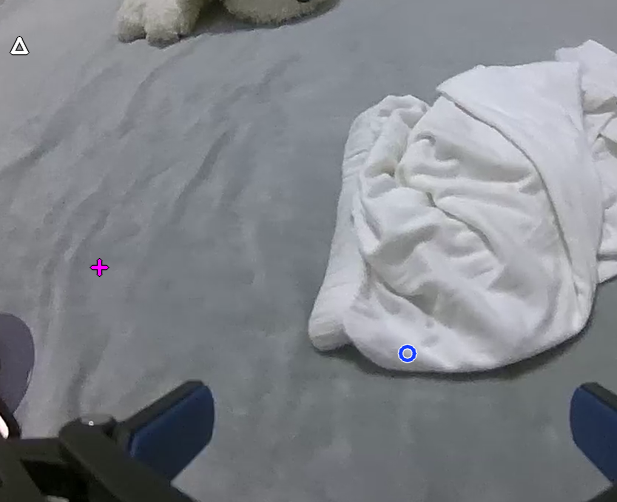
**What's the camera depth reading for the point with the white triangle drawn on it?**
Roughly 72.9 centimetres from the viewpoint.

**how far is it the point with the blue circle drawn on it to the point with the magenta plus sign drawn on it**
Roughly 19.3 centimetres.

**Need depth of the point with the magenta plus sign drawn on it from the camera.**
Approximately 31.6 centimetres.

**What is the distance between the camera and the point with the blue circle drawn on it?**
About 22.4 centimetres from the camera.

